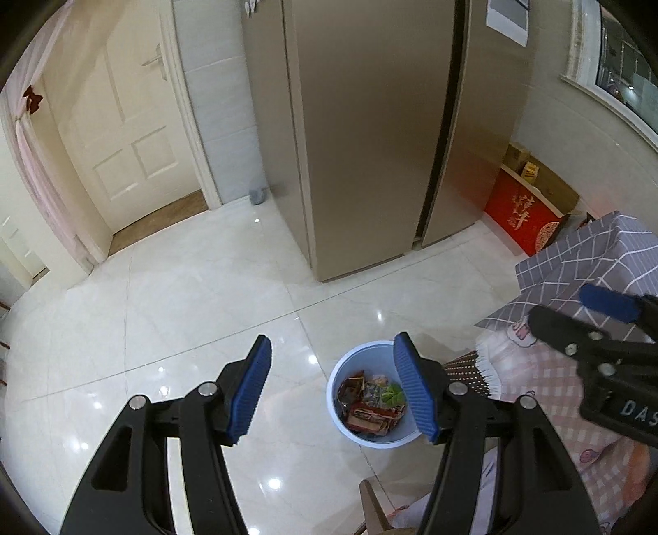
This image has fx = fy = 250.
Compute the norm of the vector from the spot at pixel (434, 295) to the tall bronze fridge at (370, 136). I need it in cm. 64.3 centimeters
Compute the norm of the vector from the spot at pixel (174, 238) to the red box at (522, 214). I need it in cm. 183.5 centimeters
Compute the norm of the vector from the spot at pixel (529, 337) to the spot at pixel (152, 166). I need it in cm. 176.4 centimeters
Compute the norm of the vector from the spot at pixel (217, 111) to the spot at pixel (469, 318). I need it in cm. 141.9 centimeters
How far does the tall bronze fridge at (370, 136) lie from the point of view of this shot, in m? 0.556 meters
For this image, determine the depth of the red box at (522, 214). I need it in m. 0.990 meters
